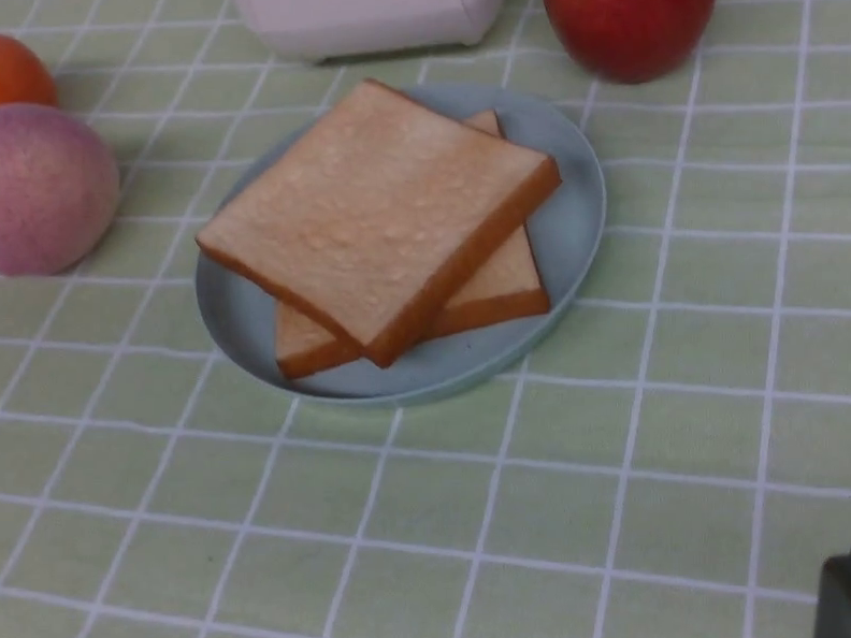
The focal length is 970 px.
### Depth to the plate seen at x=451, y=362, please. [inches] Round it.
Around 16 inches.

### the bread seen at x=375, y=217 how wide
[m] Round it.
Around 0.11 metres.

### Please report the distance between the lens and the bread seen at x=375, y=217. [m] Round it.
Around 0.41 metres.

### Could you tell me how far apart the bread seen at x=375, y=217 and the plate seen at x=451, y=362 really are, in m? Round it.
Around 0.07 metres.

